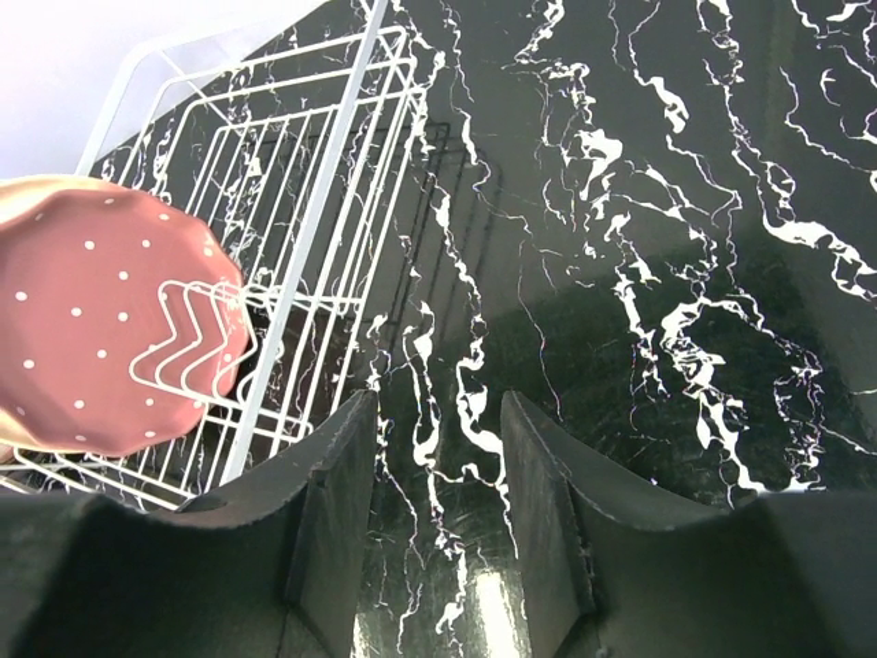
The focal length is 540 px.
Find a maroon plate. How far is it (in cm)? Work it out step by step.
Location: (111, 331)
Edges: (126, 188), (126, 454)
Span in the image = 454 - 188 = 266 px
True span: about 19.9 cm
Depth = focal length * true span / span in the image = 540 * 19.9 / 266 = 40.4 cm
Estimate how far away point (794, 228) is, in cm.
30.4
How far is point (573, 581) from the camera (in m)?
0.070
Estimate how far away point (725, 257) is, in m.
0.316
